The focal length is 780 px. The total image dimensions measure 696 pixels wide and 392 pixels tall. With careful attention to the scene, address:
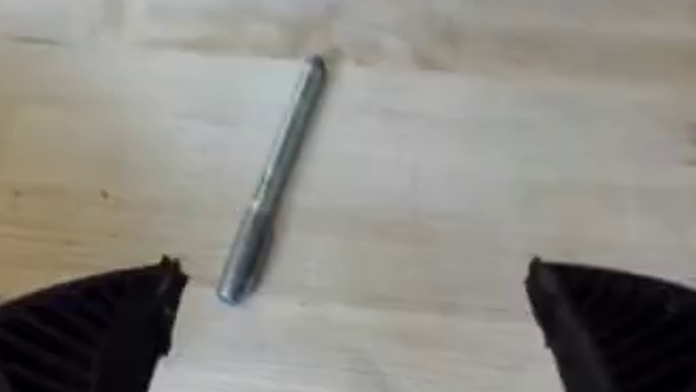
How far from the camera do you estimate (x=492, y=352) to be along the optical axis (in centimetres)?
34.4

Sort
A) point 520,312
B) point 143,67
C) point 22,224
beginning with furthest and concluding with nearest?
point 143,67 → point 22,224 → point 520,312

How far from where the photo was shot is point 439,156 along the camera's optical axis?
394 millimetres

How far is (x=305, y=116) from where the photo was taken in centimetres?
40.5

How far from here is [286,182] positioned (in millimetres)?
390

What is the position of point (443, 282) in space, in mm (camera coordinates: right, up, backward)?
(44, -40, -361)

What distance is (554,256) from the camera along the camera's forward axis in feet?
1.19

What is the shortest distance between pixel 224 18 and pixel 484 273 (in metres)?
0.21

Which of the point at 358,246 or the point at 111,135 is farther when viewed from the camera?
the point at 111,135

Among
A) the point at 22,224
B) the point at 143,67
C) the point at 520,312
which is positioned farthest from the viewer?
the point at 143,67

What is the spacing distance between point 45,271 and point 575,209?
0.26 m

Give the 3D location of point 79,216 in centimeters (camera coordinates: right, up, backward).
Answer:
(-13.3, -1.0, -38.6)

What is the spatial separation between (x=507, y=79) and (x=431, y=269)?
11.8 cm

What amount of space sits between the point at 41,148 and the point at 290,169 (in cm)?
13.2

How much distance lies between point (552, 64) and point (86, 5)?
0.27 meters

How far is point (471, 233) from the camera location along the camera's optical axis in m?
0.37

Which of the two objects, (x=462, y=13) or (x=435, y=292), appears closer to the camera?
(x=435, y=292)

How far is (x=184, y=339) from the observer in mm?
353

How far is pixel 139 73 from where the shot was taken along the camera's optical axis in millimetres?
427

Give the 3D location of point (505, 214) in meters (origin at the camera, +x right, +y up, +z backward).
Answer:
(0.076, -0.009, -0.376)

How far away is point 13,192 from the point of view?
15.51 inches

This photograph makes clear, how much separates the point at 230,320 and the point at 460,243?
0.372ft

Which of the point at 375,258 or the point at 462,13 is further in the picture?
the point at 462,13
